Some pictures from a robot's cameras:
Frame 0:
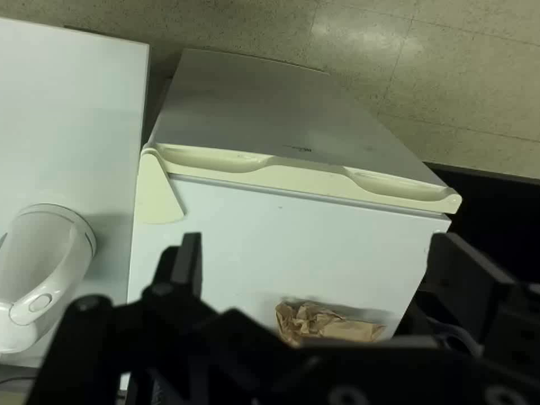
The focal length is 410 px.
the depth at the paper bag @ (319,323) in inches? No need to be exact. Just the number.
28
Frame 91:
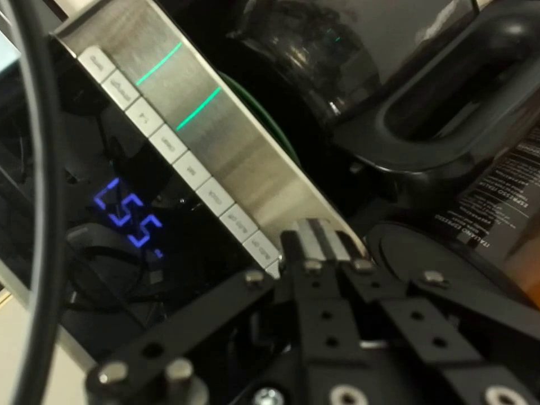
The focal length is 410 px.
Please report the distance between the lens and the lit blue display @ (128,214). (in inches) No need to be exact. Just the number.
7
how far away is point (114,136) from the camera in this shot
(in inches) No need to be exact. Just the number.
7
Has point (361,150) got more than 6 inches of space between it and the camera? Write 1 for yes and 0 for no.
1
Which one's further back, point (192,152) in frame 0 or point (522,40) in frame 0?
point (522,40) in frame 0
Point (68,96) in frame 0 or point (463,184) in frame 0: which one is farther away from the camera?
point (463,184) in frame 0
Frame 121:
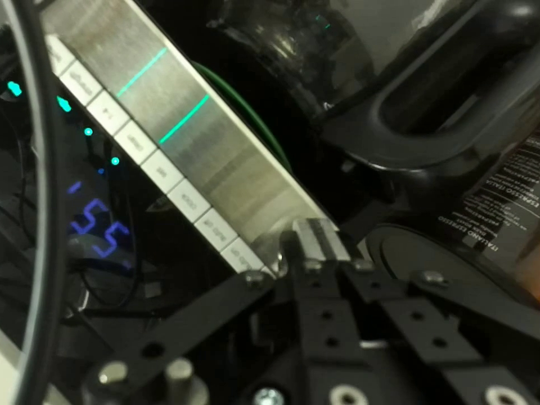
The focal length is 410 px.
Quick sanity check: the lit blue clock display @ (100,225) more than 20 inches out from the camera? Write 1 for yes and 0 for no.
0
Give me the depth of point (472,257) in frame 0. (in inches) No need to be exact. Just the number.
6
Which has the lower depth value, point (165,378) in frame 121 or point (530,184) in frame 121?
point (165,378) in frame 121
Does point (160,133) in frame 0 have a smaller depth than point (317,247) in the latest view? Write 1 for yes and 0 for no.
0
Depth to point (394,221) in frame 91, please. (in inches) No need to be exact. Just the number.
13
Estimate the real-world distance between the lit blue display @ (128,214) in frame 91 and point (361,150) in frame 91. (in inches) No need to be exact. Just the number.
5
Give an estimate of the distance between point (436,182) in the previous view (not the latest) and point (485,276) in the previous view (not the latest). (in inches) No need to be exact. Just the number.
5
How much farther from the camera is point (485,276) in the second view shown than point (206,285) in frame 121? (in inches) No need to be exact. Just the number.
5
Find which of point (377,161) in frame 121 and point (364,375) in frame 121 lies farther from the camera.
point (377,161) in frame 121
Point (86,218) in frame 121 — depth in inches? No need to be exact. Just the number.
6
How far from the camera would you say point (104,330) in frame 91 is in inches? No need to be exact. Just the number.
7
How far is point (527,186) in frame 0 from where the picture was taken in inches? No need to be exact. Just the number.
62
